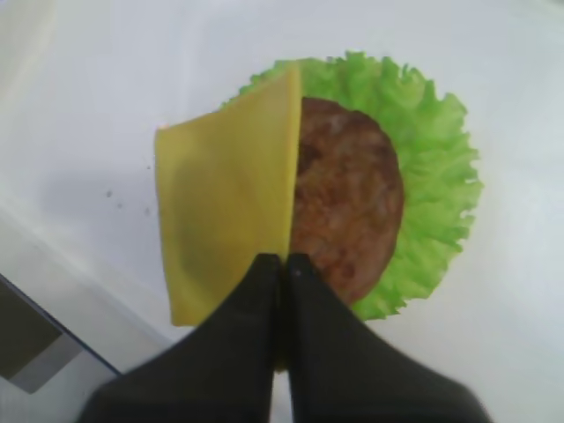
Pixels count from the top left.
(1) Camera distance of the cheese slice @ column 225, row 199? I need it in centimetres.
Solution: about 16.2 centimetres
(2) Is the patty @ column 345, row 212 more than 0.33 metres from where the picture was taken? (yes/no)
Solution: no
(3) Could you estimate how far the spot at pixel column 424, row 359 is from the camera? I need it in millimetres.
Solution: about 195 millimetres
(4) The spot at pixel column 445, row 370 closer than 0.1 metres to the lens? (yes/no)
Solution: no
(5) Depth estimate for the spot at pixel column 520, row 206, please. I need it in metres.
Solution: about 0.188 metres
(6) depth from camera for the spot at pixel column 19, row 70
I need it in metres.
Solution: about 0.234 metres
